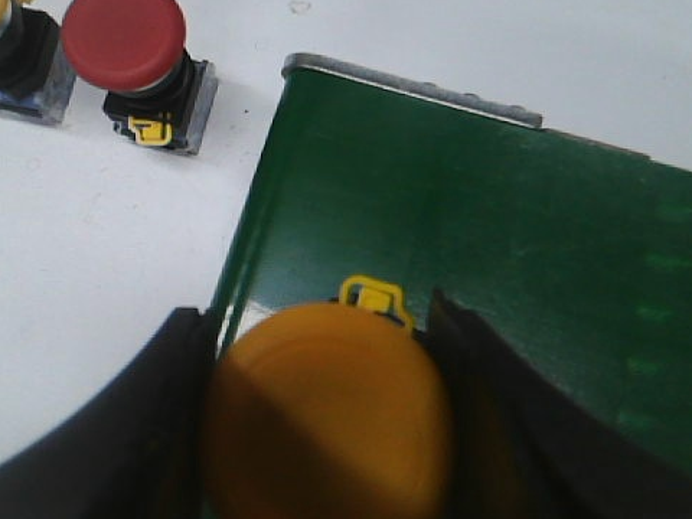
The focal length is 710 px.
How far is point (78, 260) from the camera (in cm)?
27.5
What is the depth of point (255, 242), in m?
0.206
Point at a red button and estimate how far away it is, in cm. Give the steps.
Location: (123, 29)
Endpoints: (62, 34), (185, 34)
Size in the image = 185 - 62 = 123 px
Real size: about 3.7 cm
Depth = focal length * real size / size in the image = 710 * 3.7 / 123 = 21.4 cm
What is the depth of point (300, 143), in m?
0.213
